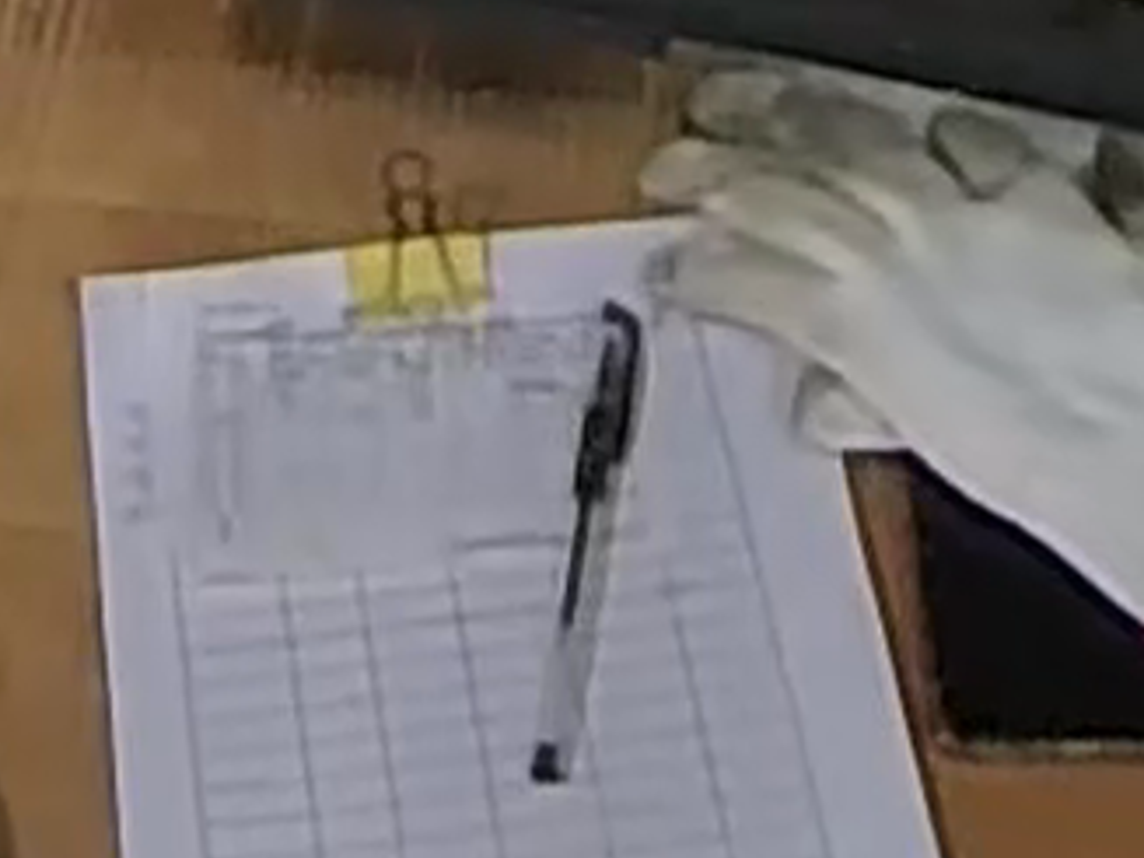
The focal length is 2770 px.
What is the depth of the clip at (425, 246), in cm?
83.3
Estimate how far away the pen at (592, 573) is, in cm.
77.9
